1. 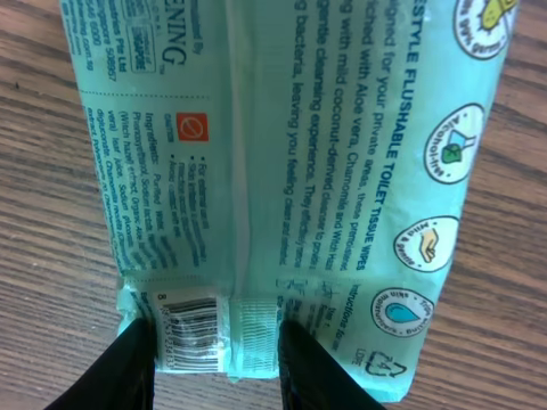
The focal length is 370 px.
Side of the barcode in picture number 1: left.
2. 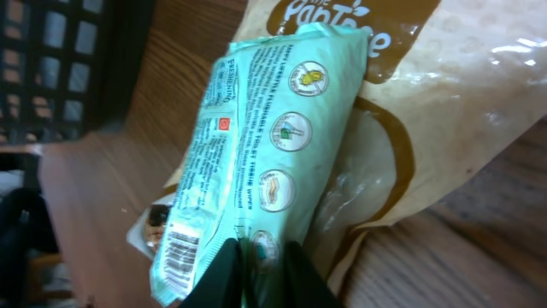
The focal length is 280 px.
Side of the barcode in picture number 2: left.
